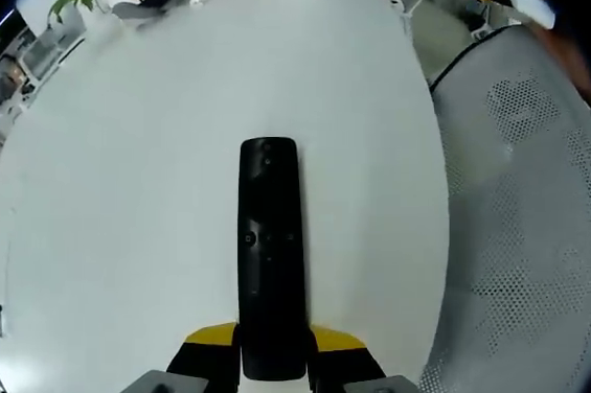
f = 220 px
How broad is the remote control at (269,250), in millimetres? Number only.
34
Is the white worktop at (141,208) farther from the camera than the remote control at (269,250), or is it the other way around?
white worktop
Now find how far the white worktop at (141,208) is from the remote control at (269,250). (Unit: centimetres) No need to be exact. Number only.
11
